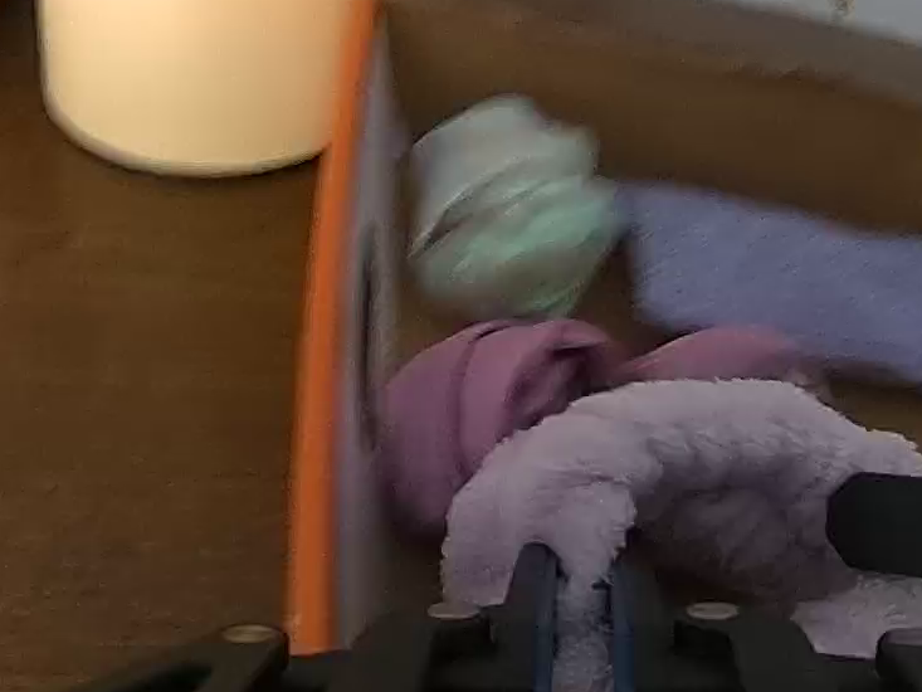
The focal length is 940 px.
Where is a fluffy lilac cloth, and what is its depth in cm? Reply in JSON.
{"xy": [696, 466], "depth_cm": 16.1}
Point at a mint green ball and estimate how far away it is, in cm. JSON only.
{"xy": [507, 227], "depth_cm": 26.9}
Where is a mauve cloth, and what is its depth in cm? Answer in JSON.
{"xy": [482, 403], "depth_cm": 20.8}
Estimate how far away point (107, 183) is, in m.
0.287
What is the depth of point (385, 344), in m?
0.249
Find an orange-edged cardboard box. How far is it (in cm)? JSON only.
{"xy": [331, 302], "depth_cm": 19.1}
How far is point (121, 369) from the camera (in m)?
0.246
